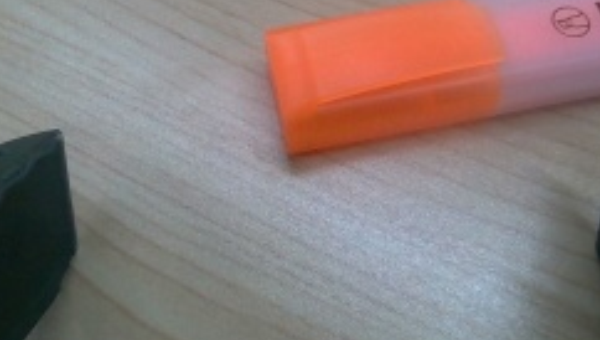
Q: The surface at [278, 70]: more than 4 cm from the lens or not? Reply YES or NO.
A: YES
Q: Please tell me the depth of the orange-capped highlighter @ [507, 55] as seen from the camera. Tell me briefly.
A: 10 cm, roughly.
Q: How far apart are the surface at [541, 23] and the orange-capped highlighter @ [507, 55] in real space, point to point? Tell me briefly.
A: 1 cm
